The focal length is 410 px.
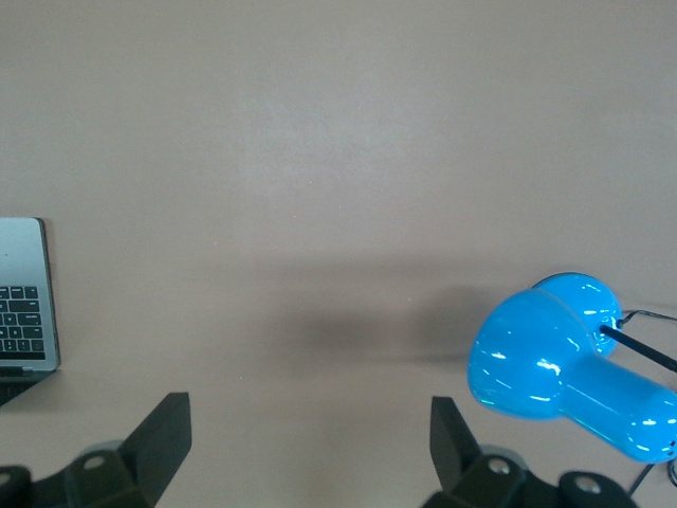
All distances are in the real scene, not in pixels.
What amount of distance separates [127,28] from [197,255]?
294 millimetres

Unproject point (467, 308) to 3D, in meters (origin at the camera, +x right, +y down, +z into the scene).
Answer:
(0.170, 0.071, 0.553)

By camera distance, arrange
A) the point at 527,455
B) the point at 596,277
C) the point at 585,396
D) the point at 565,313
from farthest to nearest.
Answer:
the point at 527,455 > the point at 596,277 > the point at 565,313 > the point at 585,396

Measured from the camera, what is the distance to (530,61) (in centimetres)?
50.3

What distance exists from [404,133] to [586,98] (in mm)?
232

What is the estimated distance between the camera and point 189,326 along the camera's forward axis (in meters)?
0.559

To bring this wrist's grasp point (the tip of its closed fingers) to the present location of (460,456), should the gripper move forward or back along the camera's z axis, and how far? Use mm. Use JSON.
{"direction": "back", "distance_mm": 51}

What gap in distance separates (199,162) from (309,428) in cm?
39.4

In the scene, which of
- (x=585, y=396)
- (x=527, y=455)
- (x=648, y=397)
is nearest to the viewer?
(x=648, y=397)

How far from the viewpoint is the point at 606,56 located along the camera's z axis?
502 millimetres

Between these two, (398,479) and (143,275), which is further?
(398,479)

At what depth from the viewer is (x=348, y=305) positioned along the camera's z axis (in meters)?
0.553

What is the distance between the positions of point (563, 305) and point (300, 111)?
14.52 inches

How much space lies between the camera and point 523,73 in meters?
0.506

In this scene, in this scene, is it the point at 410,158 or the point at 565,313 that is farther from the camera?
the point at 410,158

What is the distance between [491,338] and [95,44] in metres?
0.567

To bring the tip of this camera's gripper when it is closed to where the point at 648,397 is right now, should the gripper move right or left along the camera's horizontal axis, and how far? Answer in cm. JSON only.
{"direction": "right", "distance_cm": 21.0}

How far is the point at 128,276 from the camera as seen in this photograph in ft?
1.802

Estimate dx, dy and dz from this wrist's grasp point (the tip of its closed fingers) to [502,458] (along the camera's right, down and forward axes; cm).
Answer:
(5.6, -0.4, -5.2)

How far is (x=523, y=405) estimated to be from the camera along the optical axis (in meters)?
0.321

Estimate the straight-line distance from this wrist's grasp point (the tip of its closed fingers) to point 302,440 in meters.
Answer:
0.469

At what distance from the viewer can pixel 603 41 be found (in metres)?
0.499

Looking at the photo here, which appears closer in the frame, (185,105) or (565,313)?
(565,313)

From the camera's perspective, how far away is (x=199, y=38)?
503 millimetres

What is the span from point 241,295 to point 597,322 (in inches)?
18.55

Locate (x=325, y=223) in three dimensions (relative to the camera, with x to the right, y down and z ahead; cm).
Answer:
(-2.1, -4.2, 53.6)

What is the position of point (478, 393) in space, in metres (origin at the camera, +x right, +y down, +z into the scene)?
(0.117, 0.117, 0.347)
